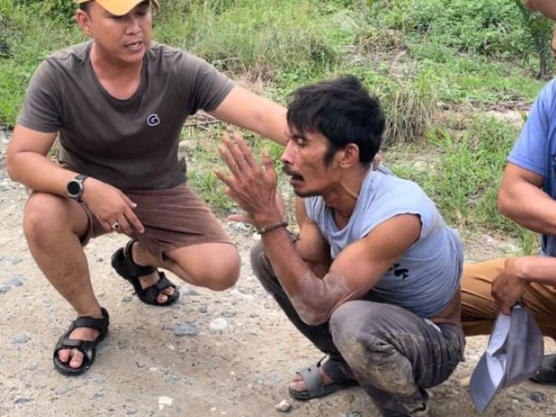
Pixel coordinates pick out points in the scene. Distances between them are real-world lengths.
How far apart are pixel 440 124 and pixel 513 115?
555mm

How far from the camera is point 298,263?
3.02m

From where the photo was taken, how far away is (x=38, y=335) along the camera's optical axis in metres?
3.99

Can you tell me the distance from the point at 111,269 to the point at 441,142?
2.27 meters

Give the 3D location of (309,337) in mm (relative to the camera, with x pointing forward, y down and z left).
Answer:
(3424, 480, -118)

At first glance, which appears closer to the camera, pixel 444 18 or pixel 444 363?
pixel 444 363

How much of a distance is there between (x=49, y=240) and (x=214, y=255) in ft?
2.22

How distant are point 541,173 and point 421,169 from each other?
2.09 meters

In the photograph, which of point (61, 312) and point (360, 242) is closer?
point (360, 242)

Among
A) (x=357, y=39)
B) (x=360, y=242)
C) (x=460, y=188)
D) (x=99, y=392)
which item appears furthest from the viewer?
(x=357, y=39)

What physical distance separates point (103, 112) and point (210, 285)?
0.84 metres

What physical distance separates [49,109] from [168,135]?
0.51 meters

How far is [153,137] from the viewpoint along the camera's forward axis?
3.90 m

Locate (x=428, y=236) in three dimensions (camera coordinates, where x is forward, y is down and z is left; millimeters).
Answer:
(3113, 93, -506)

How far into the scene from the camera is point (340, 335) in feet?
9.92

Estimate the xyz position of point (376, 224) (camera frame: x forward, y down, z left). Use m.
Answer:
(2.98, 0.05, -0.32)

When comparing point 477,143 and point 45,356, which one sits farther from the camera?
point 477,143

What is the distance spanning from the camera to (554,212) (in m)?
3.15

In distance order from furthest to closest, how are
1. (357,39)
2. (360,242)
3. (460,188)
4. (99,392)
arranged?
1. (357,39)
2. (460,188)
3. (99,392)
4. (360,242)

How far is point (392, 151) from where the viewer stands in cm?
577

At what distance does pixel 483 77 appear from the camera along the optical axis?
22.3 ft

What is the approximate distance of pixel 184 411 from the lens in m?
3.46

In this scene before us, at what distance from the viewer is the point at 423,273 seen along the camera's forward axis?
316cm
